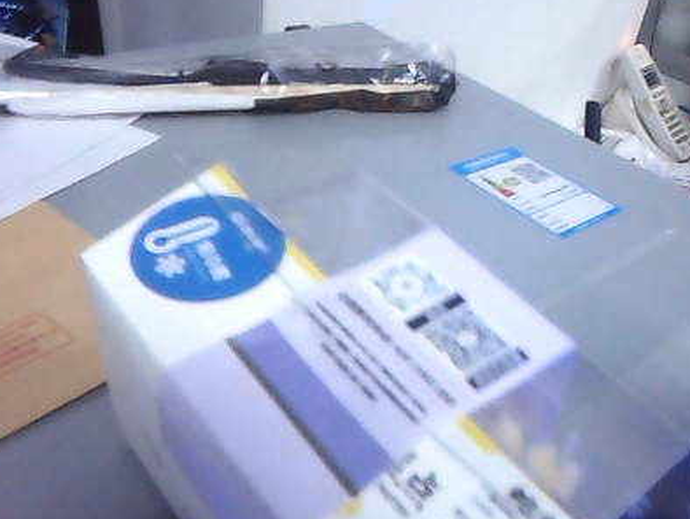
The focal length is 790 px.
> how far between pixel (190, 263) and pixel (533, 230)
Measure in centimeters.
Straight-line distance, pixel (190, 263) to pixel (533, 230): 18.5 cm.
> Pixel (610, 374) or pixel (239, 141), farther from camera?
As for pixel (610, 374) and pixel (239, 141), the farther away is pixel (239, 141).
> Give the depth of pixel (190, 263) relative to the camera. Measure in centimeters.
The camera is separated from pixel (190, 263) by 15.9 cm.
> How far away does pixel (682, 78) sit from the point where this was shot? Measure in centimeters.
The distance between the camera and pixel (682, 78) comes out to 111.4 cm.
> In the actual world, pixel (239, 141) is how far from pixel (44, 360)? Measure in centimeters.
Straight-line distance, pixel (239, 141) to pixel (44, 360): 14.4 cm.
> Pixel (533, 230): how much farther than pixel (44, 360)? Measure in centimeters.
Taking pixel (44, 360) as the reference, pixel (533, 230) is farther away by 8.8 cm.
